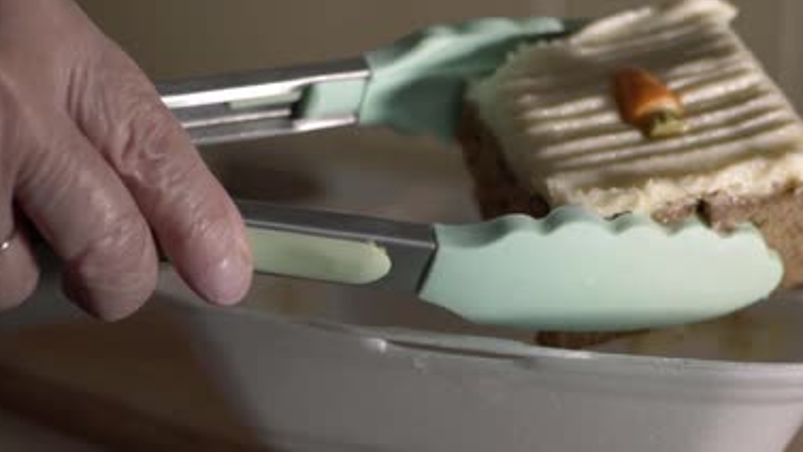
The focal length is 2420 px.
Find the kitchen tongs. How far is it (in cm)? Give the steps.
Position in the image: (465, 254)
Edge pixels: (162, 84), (763, 297)
Size in pixels = √((763 - 162)² + (297 - 84)²) = 638 px
Real size ≈ 16.7 cm
Depth = focal length · real size / size in pixels = 2420 · 16.7 / 638 = 63.3 cm
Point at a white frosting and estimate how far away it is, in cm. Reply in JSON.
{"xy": [612, 150], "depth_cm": 67.9}
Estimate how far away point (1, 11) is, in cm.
57.4
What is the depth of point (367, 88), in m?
0.730
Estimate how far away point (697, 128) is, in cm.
68.7
